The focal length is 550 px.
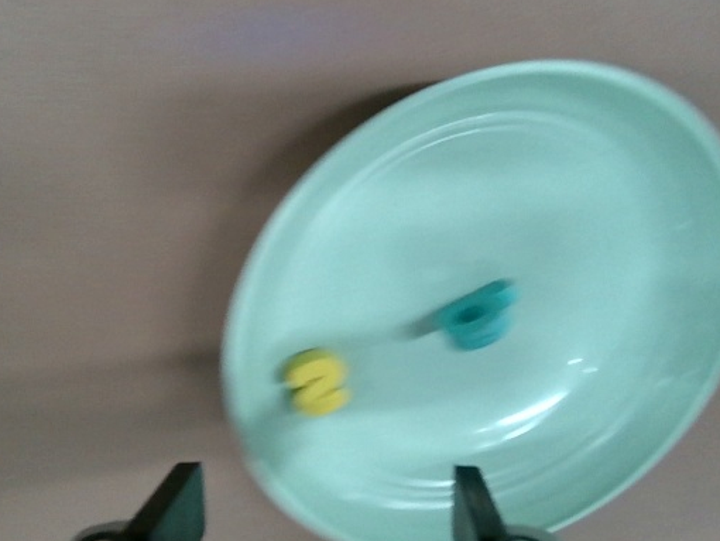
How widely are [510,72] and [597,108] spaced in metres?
0.04

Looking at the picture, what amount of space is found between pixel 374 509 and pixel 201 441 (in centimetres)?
7.8

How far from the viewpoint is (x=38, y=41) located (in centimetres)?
15.9

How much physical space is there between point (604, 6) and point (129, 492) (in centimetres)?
25.4

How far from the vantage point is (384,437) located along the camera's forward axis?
0.737 feet

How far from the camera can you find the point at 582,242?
21.0 cm

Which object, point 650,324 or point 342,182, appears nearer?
point 342,182

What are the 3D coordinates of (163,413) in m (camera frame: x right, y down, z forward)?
(-0.076, 0.055, 0.209)

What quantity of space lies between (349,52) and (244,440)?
0.13 metres

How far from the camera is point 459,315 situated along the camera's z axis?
0.687 ft

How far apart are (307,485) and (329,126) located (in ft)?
0.44

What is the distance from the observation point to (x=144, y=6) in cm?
16.1

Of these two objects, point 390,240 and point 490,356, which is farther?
point 490,356

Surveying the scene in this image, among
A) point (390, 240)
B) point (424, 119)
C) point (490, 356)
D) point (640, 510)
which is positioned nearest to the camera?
point (424, 119)

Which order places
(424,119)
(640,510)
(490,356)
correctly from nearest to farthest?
1. (424,119)
2. (490,356)
3. (640,510)

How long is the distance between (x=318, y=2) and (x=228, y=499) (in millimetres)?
194

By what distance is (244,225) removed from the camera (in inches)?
7.44

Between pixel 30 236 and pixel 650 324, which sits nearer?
pixel 30 236

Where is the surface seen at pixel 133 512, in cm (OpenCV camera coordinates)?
(-9.4, 10.0, 22.3)

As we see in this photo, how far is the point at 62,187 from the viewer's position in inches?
6.83

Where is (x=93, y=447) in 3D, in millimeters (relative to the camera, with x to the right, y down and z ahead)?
(-103, 68, 209)

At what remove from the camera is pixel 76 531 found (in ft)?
0.73

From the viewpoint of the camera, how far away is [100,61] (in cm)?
16.3
